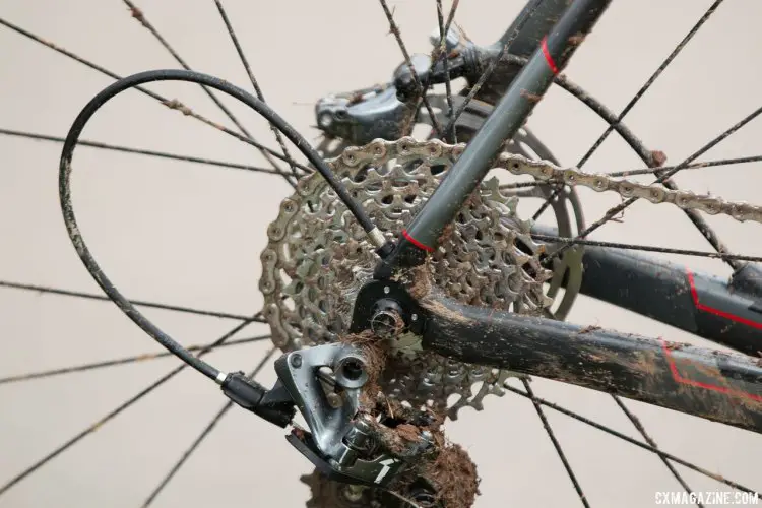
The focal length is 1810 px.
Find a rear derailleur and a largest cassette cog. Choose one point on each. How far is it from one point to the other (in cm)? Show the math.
Rear derailleur: at (347, 401), depth ≈ 78.6 cm
Largest cassette cog: at (348, 259), depth ≈ 81.9 cm
Gap in the image plane ≈ 6.1 cm
Depth gap = 81.9 - 78.6 = 3.3 cm
Total distance = sqrt(gap in the image plane^2 + depth gap^2) = sqrt(6.1^2 + 3.3^2) = 6.9 cm
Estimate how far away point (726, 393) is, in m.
0.750
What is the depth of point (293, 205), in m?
0.817
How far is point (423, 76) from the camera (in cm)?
86.0
